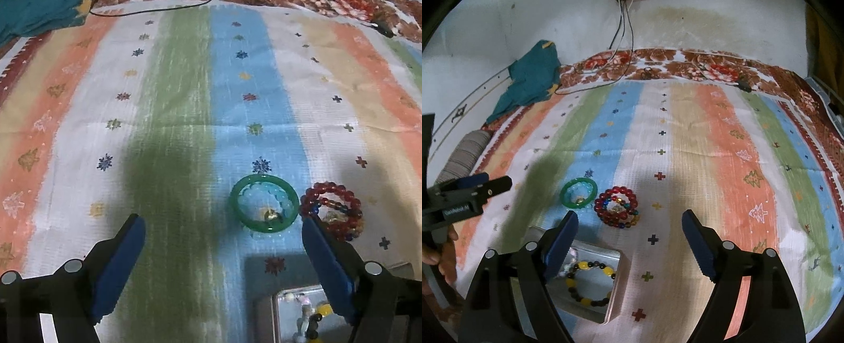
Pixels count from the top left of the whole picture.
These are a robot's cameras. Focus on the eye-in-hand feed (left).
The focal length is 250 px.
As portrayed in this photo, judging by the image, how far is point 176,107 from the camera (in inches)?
12.92

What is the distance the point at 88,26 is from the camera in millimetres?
453

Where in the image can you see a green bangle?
[234,205]

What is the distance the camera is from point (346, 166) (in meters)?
0.286

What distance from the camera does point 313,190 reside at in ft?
0.883

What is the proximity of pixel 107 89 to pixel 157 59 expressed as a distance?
0.340 ft

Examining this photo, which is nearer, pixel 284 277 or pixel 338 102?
pixel 284 277

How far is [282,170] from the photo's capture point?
0.283 metres

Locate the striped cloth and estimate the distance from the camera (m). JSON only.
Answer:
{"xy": [178, 131], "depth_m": 0.307}

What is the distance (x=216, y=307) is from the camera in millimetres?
202

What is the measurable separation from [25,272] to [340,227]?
0.355m

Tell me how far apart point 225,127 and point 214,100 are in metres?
0.052

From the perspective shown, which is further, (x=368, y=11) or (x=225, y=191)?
(x=368, y=11)

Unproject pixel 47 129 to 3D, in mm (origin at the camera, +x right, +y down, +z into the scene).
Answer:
(-238, -56, 298)

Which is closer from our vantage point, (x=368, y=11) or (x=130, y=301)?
(x=130, y=301)

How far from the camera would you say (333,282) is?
7.4 centimetres

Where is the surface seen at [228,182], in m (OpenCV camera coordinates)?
(0.020, 0.011, 0.275)

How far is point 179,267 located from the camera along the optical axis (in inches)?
8.67

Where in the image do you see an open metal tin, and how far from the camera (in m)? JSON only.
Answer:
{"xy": [265, 331], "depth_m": 0.165}

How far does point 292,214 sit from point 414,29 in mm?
907
